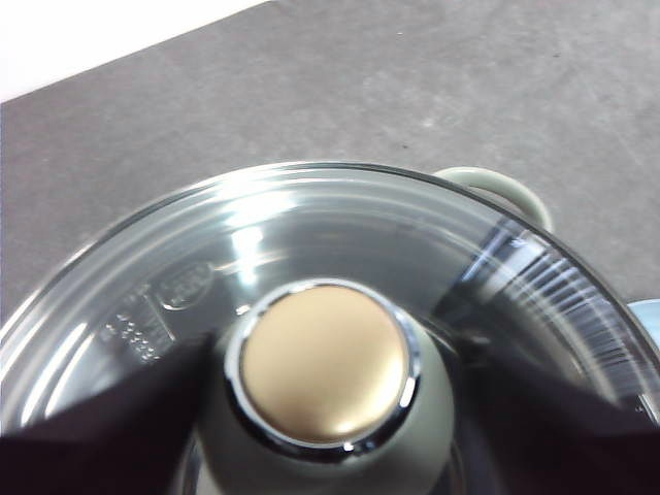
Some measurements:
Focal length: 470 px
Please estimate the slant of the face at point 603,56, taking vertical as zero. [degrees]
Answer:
approx. 90°
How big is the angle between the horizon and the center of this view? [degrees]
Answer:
approx. 56°
